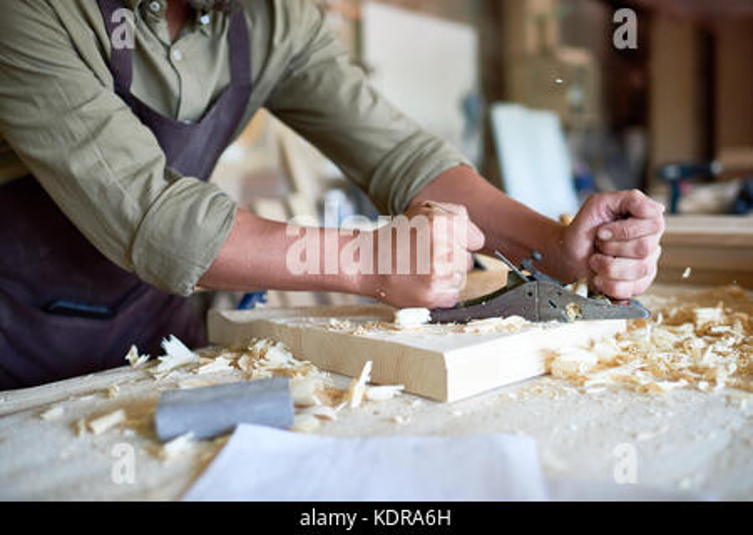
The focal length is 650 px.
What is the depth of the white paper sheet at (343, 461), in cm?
58.8
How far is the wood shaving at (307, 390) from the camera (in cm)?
76.9
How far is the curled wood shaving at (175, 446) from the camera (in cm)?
65.0
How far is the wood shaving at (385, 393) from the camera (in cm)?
79.4
